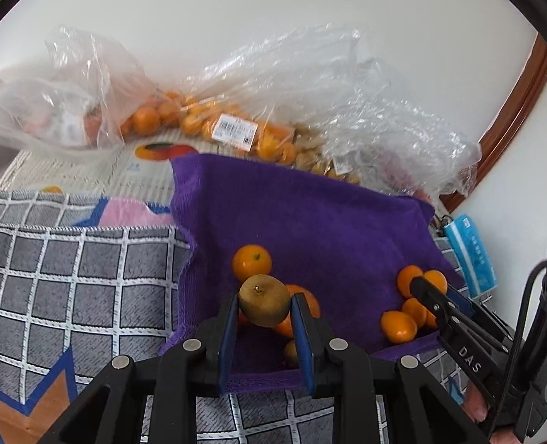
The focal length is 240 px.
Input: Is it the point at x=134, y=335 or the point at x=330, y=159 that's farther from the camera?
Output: the point at x=330, y=159
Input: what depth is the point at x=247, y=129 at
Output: 28.8 cm
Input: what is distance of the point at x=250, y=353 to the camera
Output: 15.1 cm
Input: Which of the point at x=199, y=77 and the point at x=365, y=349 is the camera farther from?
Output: the point at x=199, y=77
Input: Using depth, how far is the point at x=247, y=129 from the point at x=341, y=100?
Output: 15.0 cm
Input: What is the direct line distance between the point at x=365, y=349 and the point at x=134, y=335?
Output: 19.2 cm
